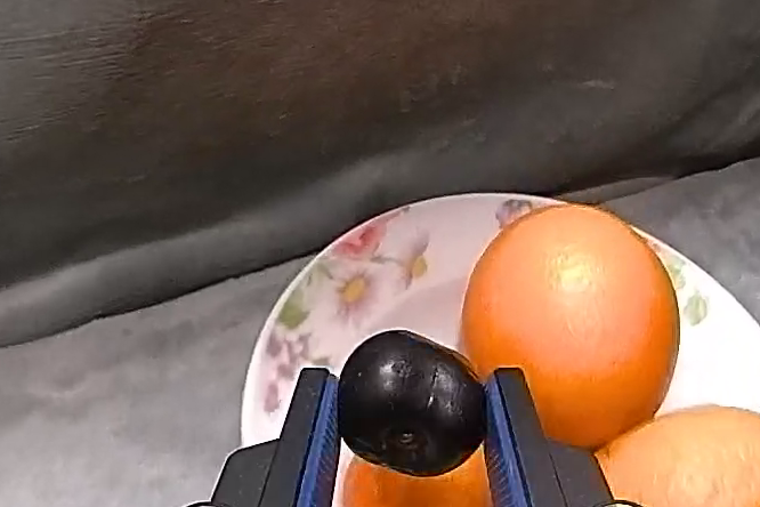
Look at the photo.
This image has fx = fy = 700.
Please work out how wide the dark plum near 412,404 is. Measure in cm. ~2.4 centimeters
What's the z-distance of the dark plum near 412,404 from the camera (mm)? ~110 millimeters
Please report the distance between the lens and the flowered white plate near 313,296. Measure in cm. ~20.2 centimeters
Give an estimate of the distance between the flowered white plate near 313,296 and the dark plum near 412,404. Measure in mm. ~96 millimeters
